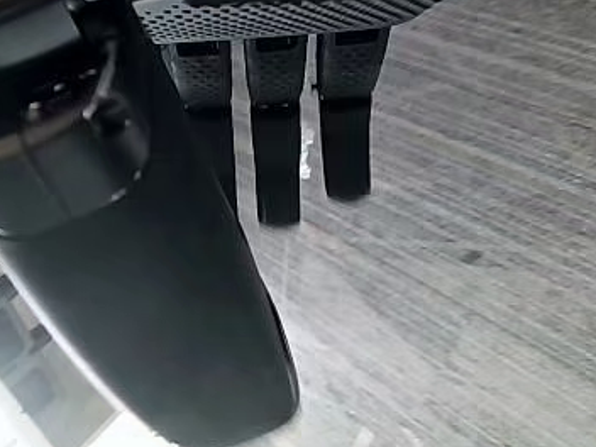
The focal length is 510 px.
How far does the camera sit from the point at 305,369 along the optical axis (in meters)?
1.788

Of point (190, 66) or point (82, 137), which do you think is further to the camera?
point (190, 66)

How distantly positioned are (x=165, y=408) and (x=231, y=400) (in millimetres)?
12

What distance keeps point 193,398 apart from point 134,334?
0.80 inches

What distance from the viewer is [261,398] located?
0.098 meters

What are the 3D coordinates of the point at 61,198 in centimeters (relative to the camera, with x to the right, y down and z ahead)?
(-2.8, -0.3, 5.7)

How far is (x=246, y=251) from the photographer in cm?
8.5

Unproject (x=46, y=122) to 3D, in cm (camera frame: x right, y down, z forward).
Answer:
(-2.8, -1.1, 5.3)

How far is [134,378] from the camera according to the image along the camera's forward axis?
0.080 metres

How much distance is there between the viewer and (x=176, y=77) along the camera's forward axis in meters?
0.142

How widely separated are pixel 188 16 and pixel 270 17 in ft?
0.066

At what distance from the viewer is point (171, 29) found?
98 millimetres

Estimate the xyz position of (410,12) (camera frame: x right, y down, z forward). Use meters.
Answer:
(0.020, -0.039, 0.097)

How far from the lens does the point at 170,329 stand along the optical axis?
0.251 feet

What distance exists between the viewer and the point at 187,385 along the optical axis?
0.085 meters

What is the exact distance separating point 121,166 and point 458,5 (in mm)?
717

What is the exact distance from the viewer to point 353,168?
195mm

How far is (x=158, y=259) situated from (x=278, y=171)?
126mm

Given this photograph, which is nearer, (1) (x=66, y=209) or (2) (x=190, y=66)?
(1) (x=66, y=209)
